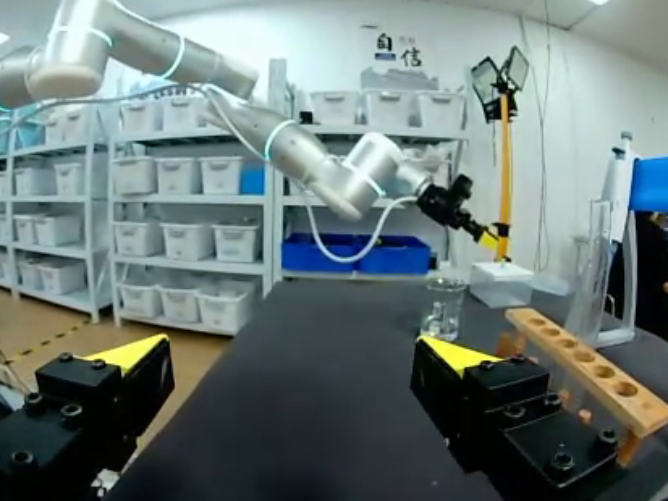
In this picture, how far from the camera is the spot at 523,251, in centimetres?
About 238.1 cm.
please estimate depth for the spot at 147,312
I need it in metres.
About 2.040 m.
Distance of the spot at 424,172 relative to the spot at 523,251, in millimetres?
About 2113 mm.
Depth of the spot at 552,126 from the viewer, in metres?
About 2.274 m.
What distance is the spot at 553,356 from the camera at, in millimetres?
About 237 mm.
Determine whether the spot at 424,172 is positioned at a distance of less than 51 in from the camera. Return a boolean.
True
